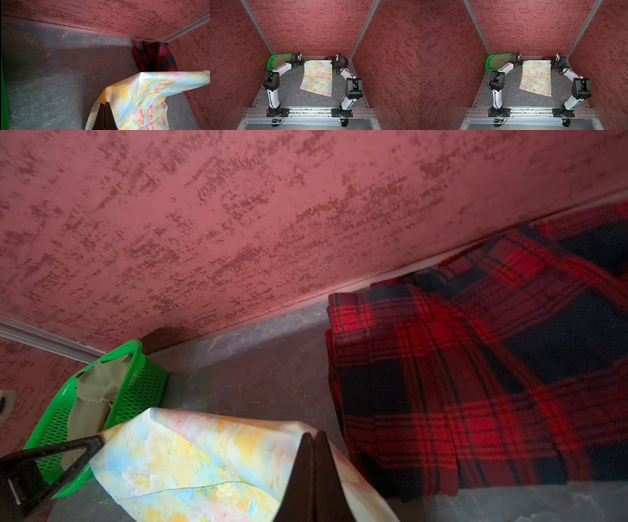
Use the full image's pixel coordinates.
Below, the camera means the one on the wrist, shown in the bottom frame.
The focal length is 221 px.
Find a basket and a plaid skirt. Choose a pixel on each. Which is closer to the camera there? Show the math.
Basket: at (142, 374), depth ≈ 46.5 cm
Plaid skirt: at (476, 384), depth ≈ 16.1 cm
Compare the depths: 16.1 < 46.5
Answer: plaid skirt
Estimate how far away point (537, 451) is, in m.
0.14
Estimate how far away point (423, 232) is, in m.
0.30
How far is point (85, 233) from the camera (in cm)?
32.7
